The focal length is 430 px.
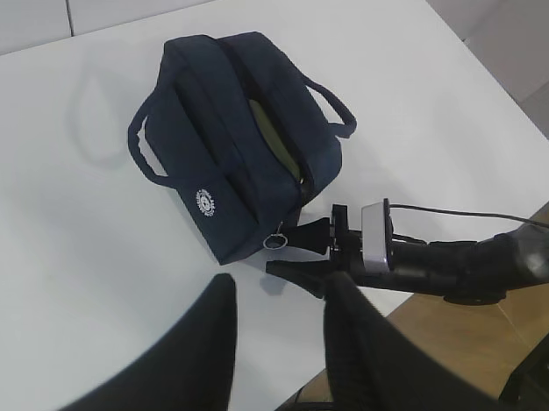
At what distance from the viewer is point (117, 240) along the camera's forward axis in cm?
53.5

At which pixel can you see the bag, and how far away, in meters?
(212, 170), 0.465 meters

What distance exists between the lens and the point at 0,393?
0.44 m

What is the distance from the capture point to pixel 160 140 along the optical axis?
527mm

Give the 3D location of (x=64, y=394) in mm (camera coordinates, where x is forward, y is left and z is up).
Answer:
(458, 218, -196)

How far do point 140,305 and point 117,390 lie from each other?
1.559 ft

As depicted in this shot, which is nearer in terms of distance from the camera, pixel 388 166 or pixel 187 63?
pixel 187 63

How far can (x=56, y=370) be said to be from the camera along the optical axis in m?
0.46

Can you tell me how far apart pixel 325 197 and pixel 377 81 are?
0.28 metres

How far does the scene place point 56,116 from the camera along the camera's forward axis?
1.885 feet

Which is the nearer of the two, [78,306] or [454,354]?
[78,306]

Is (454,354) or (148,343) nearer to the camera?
(148,343)

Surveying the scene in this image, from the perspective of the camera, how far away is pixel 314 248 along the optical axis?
50.0cm

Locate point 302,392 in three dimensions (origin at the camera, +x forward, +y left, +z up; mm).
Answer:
(572, -36, -242)

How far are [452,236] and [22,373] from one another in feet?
2.00

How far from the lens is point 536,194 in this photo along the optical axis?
79.5cm

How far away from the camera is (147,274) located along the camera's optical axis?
530 mm

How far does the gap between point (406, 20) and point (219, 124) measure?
2.050 ft
